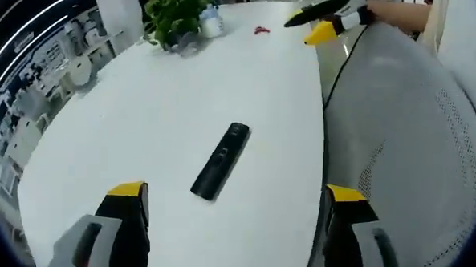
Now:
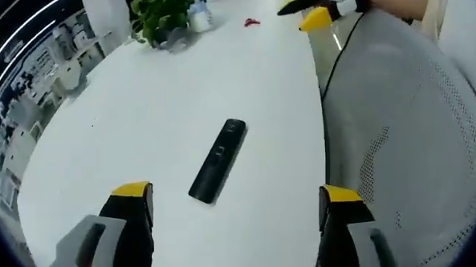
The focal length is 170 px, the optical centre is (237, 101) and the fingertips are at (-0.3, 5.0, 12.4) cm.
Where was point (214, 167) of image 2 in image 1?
[217, 166]
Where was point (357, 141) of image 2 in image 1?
[357, 148]
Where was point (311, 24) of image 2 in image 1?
[318, 37]
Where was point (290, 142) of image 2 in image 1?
[290, 146]
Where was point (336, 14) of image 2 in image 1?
[340, 28]
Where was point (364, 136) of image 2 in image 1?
[364, 146]
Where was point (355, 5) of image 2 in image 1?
[359, 19]
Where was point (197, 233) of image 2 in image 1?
[196, 229]
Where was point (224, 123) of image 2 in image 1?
[228, 127]
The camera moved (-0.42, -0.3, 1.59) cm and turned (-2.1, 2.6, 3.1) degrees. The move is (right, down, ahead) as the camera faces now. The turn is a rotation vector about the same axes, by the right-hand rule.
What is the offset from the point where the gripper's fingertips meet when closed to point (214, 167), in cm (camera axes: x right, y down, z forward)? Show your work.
Match in image 1: (217, 166)
Lens distortion: small
Corrected for the turn = (217, 166) rotated by (2.1, -2.6, -3.1) degrees = (213, 160)
Disparity in y = 160 − 167 = -7 px, too small to triangulate
Depth by eye ≈ 24.1 cm
Right of the camera ≈ -3.5 cm
Down from the camera ≈ 9.9 cm
From the fingertips = (right, down, depth) − fingertips = (-3.5, 9.9, 24.1) − (-0.3, 5.0, 12.4) = (-3.2, 4.9, 11.7) cm
Between the fingers? no
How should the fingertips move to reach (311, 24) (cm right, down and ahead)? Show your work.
Match in image 1: (318, 37)
Lens distortion: too large to triangulate
Depth by eye ≈ 19.8 cm
Right of the camera ≈ 10.1 cm
Down from the camera ≈ -10.5 cm
From the fingertips = (right, down, depth) − fingertips = (10.1, -10.5, 19.8) − (-0.3, 5.0, 12.4) = (10.4, -15.5, 7.4) cm
Between the fingers? no
